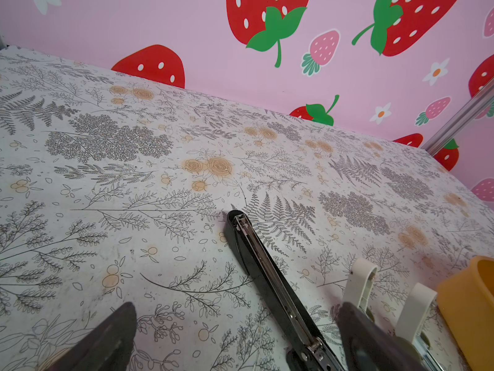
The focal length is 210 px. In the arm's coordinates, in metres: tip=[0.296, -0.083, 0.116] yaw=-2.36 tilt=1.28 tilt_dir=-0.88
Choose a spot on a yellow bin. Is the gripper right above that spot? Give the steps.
Yellow bin: at (464, 313)
Going straight down, the gripper lands at: (200, 362)
Offset right in the picture ≈ 0.298 m
Offset up in the picture ≈ 0.046 m
Picture right, in the arm's axes = (cos(yaw), sin(yaw)) = (cos(-2.36), sin(-2.36)) = (-0.710, -0.704)
Picture up, in the arm's axes = (-sin(yaw), cos(yaw)) = (0.704, -0.710)
Move = offset right × picture right + offset up × picture up = 0.298 × (-0.710, -0.704) + 0.046 × (0.704, -0.710) = (-0.179, -0.242) m
Goal = tip + move = (0.296, -0.083) + (-0.179, -0.242) = (0.117, -0.325) m
Distance to move = √((-0.179)² + (-0.242)²) = 0.301 m
Lined up (within 0.02 m)? 0.301 ≥ 0.02, so no
